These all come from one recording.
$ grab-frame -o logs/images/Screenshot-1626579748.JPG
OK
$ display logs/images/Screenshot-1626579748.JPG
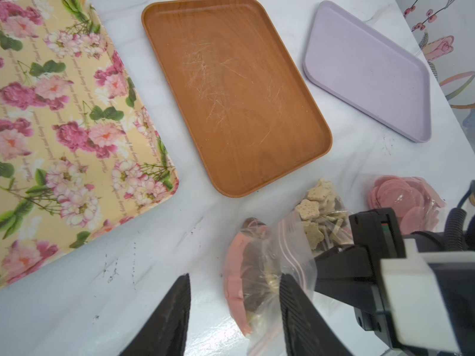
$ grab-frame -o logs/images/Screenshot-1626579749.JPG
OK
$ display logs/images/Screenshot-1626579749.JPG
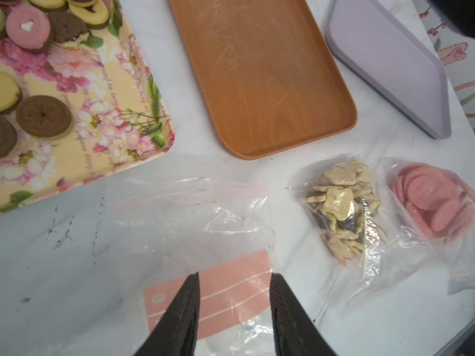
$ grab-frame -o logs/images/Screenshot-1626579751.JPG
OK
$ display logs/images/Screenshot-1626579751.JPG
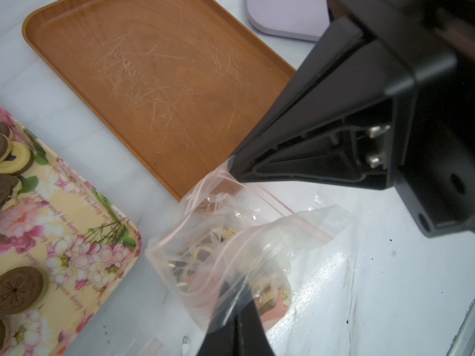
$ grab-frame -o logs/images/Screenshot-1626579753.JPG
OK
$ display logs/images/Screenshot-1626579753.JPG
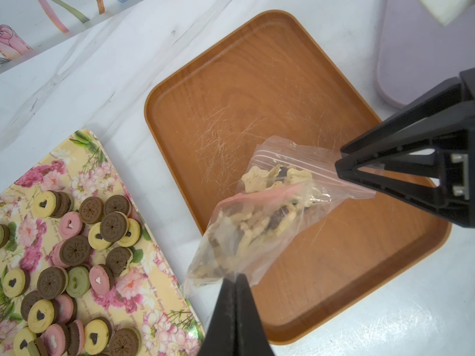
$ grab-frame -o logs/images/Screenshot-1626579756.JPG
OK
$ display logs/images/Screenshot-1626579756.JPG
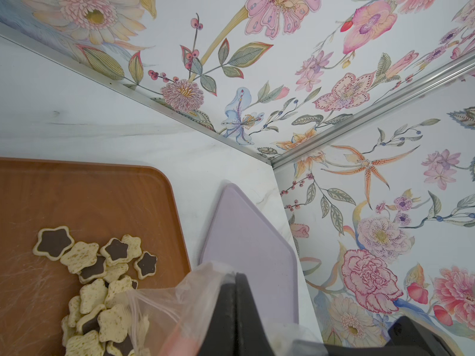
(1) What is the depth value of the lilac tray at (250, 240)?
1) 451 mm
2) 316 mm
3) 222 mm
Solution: 1) 451 mm
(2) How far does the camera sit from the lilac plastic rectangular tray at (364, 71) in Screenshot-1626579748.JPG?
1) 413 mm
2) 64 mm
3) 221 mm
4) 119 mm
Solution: 1) 413 mm
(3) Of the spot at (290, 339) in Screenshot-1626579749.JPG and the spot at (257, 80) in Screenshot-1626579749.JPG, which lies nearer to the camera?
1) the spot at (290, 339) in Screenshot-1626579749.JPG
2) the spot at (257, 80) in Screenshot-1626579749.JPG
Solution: 1) the spot at (290, 339) in Screenshot-1626579749.JPG
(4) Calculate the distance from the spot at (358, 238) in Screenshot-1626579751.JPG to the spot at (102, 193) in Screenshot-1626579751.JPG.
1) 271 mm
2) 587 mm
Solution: 1) 271 mm
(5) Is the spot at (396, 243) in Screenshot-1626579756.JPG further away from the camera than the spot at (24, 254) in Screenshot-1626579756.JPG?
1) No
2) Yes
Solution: 2) Yes
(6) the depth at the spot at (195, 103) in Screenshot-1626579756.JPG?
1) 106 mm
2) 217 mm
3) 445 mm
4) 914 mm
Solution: 3) 445 mm
